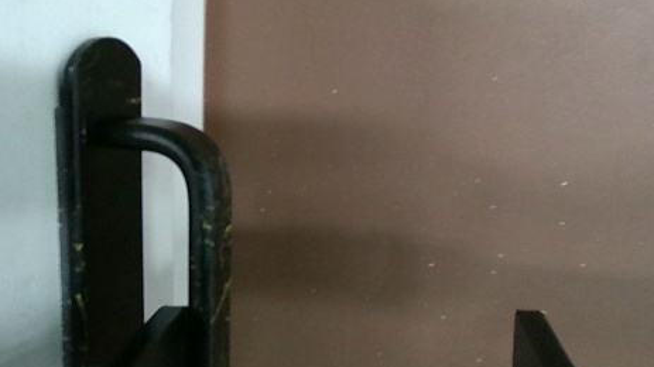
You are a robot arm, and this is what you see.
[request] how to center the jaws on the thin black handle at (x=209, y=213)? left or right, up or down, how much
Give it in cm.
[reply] The offset is 3.4 cm left and 4.5 cm up.
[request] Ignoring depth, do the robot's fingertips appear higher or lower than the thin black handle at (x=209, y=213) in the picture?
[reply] The robot's fingertips are lower in the picture.
